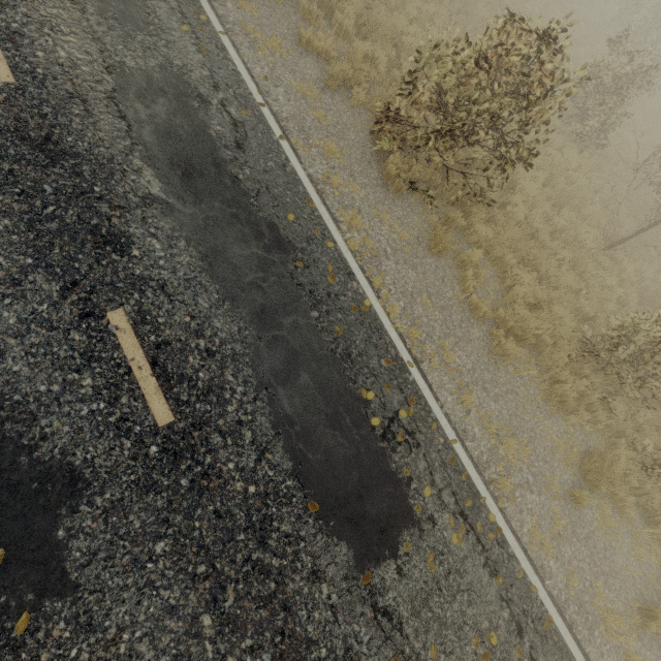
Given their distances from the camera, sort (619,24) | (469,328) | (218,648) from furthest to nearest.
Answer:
(619,24)
(469,328)
(218,648)

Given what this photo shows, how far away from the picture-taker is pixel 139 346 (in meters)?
3.96

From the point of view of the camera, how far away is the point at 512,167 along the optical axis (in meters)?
6.08

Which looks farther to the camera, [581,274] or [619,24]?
[619,24]

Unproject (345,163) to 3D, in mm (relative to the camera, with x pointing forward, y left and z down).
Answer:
(6848, -310, -3456)

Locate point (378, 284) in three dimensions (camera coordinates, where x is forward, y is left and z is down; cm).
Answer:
(600, -87, -83)

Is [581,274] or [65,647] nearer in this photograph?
[65,647]

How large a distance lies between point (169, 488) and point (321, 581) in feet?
6.88

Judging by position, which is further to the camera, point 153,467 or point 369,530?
point 369,530

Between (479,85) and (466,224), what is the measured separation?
2.72m

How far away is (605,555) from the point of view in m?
6.17

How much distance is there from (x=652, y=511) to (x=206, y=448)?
29.8 feet

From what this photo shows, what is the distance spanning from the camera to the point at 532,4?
14.3 m

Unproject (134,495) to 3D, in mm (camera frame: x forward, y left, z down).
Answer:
(3484, 2063, 1737)

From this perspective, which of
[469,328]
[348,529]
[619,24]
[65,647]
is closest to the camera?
[65,647]

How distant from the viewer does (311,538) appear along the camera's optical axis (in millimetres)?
4023

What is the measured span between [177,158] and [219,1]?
4.64 m

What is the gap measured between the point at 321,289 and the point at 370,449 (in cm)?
255

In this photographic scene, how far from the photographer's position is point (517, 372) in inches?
264

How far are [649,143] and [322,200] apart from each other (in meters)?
17.9

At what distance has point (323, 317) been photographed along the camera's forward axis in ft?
17.0

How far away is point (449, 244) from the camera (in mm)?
6738

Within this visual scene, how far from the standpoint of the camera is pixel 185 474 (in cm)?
372
